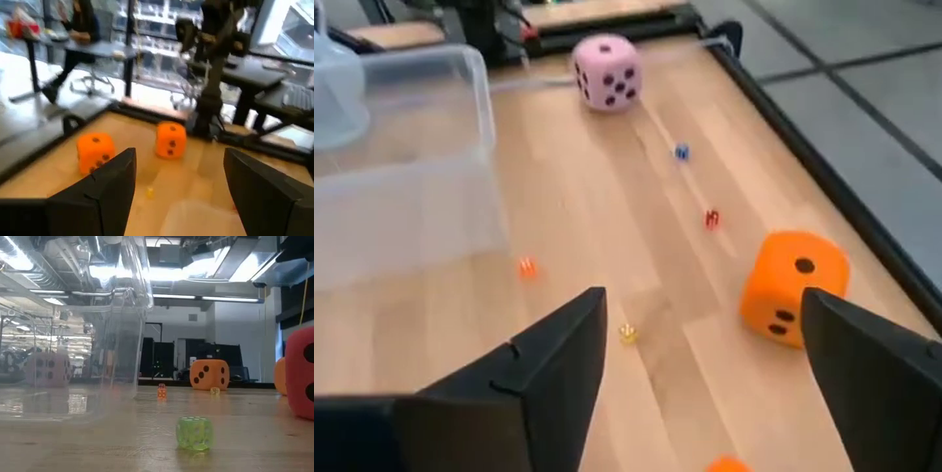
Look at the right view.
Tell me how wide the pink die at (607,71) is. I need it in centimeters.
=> It's about 9.3 cm across.
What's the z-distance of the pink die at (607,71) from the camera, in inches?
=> 22.5 in, roughly.
